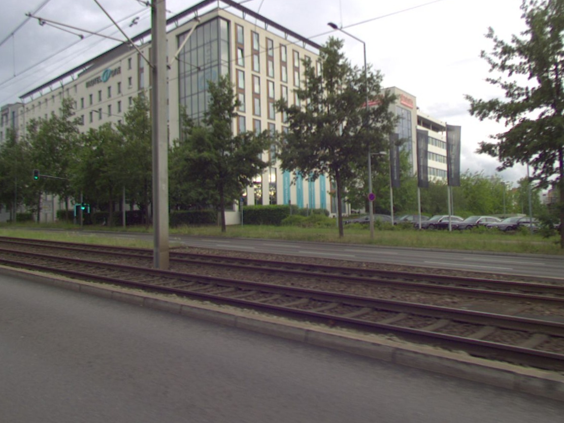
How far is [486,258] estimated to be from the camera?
19.8 meters

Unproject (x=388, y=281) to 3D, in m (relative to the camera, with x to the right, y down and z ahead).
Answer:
(2.13, 1.37, 10.08)

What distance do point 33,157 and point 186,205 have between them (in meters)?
19.5

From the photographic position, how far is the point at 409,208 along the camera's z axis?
207 ft

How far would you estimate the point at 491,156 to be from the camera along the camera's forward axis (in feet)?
74.2

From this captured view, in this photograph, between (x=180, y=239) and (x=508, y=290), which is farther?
(x=180, y=239)

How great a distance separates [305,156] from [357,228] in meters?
14.8

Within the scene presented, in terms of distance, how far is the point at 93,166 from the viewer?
4999 cm

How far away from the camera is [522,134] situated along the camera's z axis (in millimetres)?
19969

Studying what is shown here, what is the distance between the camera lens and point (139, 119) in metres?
46.7

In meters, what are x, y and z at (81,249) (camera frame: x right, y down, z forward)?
(-8.90, 1.63, 23.13)

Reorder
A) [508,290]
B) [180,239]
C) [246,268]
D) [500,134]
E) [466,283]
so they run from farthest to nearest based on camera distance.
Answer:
[180,239] > [500,134] > [246,268] > [466,283] > [508,290]

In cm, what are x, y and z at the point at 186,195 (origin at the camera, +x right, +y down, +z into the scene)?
(-980, -160, 5290)

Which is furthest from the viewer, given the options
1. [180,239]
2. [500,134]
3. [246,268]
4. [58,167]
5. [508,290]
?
[58,167]

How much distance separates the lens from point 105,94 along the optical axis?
249ft

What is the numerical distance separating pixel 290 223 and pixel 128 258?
32.8 m

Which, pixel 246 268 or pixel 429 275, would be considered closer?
pixel 429 275

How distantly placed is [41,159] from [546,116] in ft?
183

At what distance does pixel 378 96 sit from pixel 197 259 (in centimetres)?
1864

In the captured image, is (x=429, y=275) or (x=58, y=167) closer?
(x=429, y=275)

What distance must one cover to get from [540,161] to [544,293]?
15822 mm

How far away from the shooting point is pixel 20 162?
6833 centimetres

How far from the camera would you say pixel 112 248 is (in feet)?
69.5
